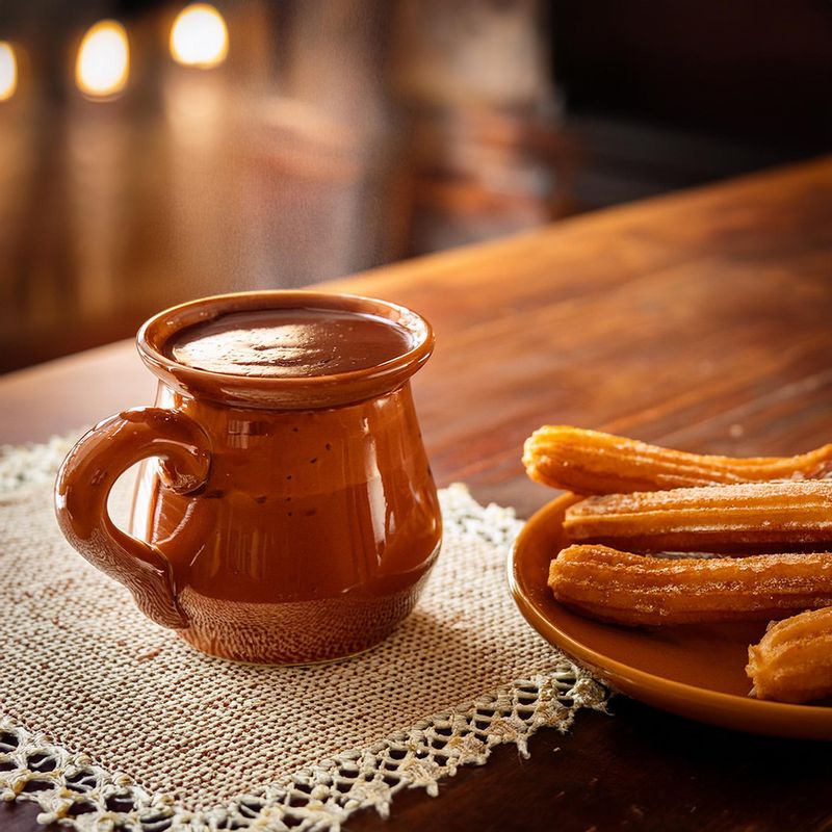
| estimated width of the mug handle | 40 millimeters |
| the brown ceramic mug at (267, 478) grasp width | 95 millimeters |
| depth to the mug rim at (282, 385) | 473 millimeters |
| the mug rim at (282, 385) long side | 81 millimeters |
